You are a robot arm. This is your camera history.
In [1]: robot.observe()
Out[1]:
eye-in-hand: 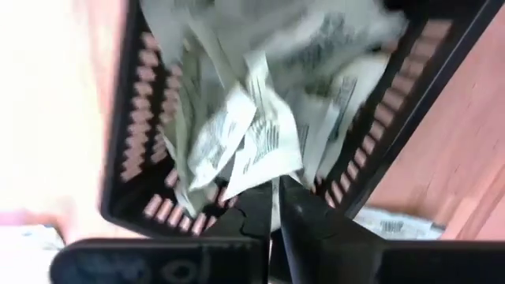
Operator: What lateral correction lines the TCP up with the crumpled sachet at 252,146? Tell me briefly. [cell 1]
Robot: My estimate is 0.4 inches to the left.
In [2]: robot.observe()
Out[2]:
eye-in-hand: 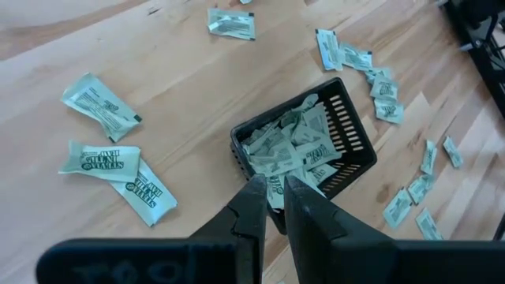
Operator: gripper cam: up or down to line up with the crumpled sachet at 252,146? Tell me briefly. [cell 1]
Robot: Go up.
